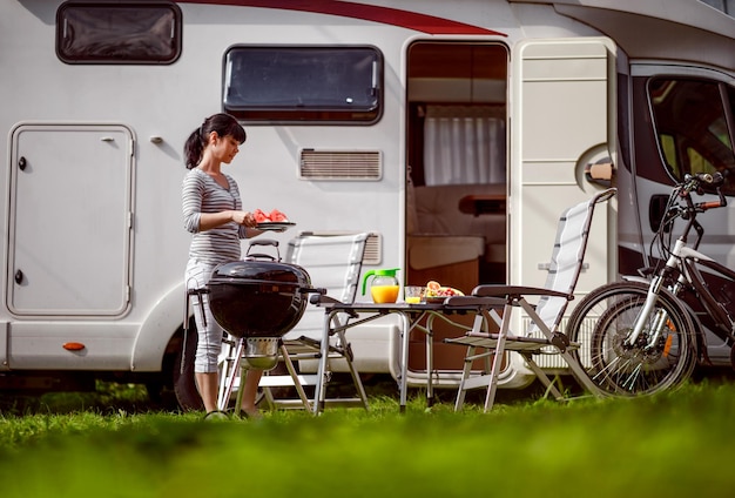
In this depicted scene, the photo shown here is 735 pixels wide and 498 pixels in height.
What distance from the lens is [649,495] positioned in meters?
1.98

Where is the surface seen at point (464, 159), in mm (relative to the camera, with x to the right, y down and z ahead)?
(758, -703, 16406)

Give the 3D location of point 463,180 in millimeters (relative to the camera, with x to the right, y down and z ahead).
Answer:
(743, -533, 16266)

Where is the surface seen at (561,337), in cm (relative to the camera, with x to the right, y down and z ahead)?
(83, 38, 897)

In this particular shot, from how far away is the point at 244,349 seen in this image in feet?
26.9

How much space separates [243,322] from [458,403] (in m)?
1.53

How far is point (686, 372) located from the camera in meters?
9.88

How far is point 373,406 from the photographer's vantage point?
34.4 ft

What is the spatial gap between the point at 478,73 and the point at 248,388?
23.4ft

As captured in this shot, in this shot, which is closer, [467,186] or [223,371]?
[223,371]

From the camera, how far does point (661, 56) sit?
11219mm

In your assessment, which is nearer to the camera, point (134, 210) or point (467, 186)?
point (134, 210)

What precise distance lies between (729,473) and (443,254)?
11403 millimetres

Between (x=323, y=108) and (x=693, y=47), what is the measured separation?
2.01 metres

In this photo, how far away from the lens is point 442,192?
16250 millimetres

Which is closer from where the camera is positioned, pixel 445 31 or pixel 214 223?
pixel 214 223

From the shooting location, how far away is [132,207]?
433 inches

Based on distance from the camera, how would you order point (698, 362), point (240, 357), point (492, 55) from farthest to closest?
point (492, 55) → point (698, 362) → point (240, 357)

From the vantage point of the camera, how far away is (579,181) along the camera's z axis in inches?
427

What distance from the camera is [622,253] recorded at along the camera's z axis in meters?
10.9

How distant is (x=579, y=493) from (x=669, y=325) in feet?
26.9

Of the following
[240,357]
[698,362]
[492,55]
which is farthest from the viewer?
[492,55]

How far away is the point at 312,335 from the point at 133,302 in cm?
102
